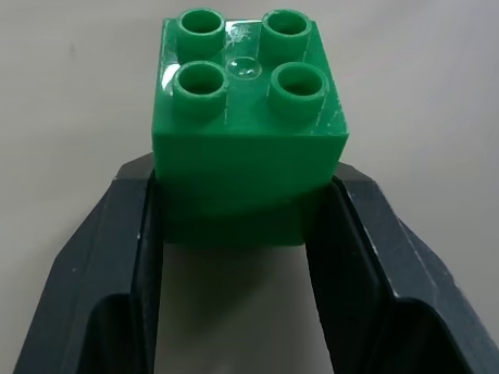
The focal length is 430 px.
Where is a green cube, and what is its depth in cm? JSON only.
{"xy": [249, 128], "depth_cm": 7.1}
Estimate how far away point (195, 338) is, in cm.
8.2
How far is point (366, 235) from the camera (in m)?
0.07
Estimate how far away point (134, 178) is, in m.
0.08
